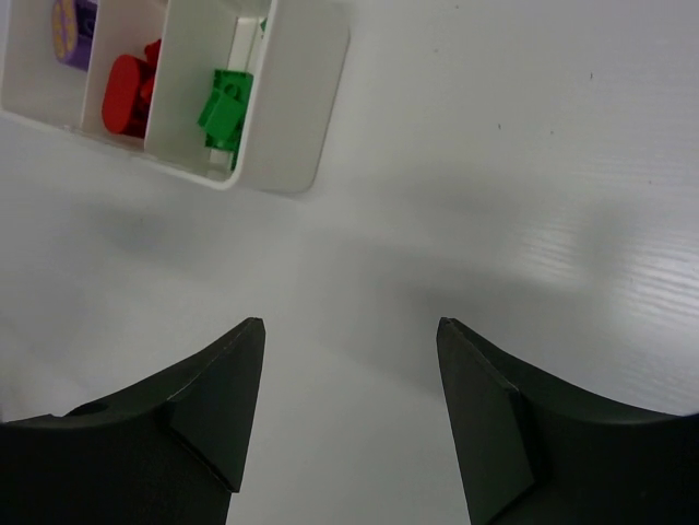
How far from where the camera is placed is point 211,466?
0.094 meters

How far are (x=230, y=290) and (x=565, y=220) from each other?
0.874 ft

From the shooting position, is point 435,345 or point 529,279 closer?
point 529,279

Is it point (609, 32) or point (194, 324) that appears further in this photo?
point (194, 324)

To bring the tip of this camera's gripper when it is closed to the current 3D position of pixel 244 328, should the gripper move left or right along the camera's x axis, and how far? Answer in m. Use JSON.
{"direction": "left", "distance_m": 0.032}

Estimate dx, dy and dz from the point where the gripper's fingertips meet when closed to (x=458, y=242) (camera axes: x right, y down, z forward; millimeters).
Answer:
(68, -38, 128)

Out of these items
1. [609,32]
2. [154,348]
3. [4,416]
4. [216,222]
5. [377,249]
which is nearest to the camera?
[609,32]

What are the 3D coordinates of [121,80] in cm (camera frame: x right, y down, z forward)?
(-18.9, -15.0, 34.1)

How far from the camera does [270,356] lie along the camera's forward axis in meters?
0.354

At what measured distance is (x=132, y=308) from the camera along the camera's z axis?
441mm

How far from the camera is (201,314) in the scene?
0.392m

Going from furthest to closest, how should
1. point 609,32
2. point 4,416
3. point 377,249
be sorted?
1. point 4,416
2. point 377,249
3. point 609,32

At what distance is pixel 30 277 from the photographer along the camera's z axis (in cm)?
54.2

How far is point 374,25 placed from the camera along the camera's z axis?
0.301 m

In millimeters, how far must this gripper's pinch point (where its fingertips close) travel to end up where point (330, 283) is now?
176

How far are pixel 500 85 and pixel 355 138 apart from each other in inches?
4.06

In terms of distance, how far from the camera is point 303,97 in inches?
10.96

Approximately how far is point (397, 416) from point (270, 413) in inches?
4.55

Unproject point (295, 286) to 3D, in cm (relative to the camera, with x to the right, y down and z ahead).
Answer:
(-4.9, 1.4, 33.9)

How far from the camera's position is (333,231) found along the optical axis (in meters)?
0.321

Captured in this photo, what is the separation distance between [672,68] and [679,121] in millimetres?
28

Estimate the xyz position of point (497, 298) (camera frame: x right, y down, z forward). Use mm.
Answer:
(87, 19, 266)

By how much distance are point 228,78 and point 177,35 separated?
0.153ft

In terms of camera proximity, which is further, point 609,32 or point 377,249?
point 377,249

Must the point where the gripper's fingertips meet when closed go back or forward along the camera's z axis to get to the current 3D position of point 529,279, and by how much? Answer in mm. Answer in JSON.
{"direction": "forward", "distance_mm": 108}

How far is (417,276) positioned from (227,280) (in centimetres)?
17.5

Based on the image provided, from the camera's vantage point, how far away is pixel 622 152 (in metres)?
0.232
